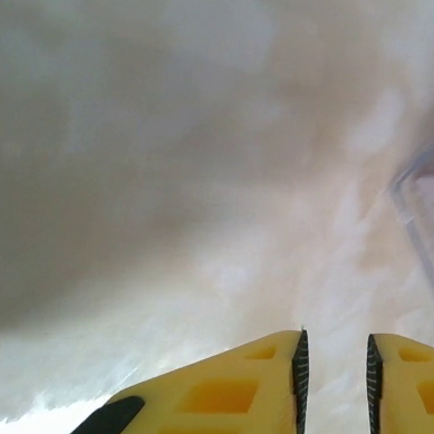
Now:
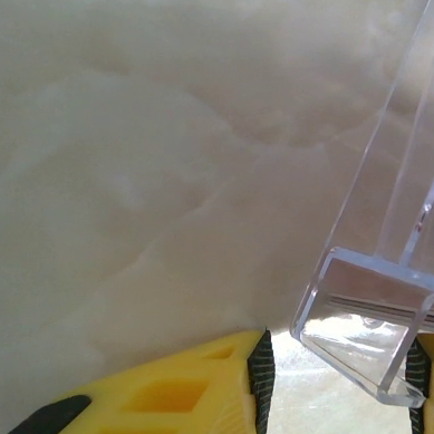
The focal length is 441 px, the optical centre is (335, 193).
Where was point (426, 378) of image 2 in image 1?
on the gripper
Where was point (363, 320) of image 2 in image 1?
out of view
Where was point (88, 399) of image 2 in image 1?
on the gripper
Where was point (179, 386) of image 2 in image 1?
on the gripper
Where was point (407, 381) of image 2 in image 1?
on the gripper
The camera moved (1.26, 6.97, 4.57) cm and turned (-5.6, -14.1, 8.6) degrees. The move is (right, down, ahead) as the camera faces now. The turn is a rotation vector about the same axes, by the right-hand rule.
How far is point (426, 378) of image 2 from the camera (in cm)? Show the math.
Match in image 1: it moves with the camera, so can't triangulate
Estimated depth: about 8.0 cm
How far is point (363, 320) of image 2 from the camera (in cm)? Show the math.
Match in image 1: out of view, so can't triangulate
Estimated depth: about 10.2 cm
